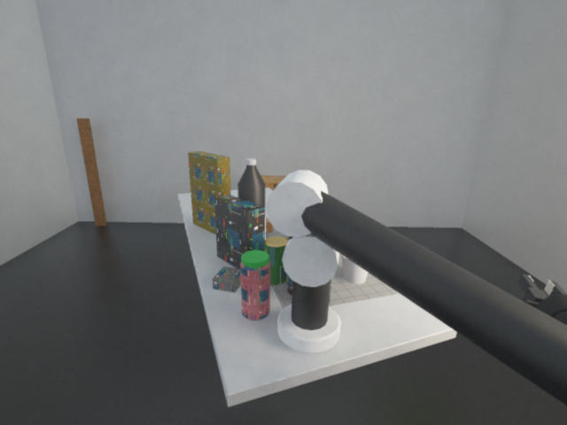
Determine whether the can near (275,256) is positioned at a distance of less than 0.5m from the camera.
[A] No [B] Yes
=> [A]
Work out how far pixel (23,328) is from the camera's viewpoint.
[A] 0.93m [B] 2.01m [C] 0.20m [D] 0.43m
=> [B]
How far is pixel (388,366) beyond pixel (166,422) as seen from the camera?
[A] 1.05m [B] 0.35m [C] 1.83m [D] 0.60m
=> [B]
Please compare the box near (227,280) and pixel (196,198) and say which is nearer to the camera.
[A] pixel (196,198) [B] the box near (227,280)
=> [B]
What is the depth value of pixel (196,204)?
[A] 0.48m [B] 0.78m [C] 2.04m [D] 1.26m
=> [D]
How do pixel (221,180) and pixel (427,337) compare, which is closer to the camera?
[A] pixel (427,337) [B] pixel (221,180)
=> [A]
